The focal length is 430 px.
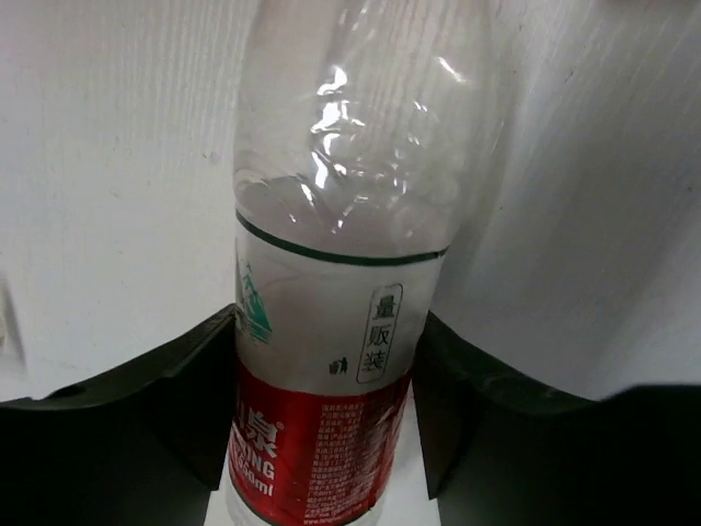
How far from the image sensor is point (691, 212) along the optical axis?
12.1cm

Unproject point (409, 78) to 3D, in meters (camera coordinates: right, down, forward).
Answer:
(0.021, -0.058, 0.132)

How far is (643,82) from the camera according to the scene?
0.115 meters

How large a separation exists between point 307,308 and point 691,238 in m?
0.114

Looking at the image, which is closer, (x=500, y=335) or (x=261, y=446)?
(x=261, y=446)

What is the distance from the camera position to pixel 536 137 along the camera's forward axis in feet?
0.418

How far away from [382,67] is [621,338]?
0.383 ft

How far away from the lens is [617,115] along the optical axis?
0.391 feet

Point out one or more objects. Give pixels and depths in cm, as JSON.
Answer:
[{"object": "red label", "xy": [318, 449], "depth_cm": 11.6}]

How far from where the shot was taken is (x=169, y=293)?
0.197m

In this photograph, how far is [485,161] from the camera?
13.4 centimetres

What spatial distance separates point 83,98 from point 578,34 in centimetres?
17.9

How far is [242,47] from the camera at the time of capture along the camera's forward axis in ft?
0.477

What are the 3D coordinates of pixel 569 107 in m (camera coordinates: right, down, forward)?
(0.065, -0.046, 0.122)

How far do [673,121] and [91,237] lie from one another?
22.5 cm

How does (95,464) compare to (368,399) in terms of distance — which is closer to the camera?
(95,464)

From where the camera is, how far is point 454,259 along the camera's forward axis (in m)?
0.148

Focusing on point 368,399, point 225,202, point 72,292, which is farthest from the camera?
point 72,292
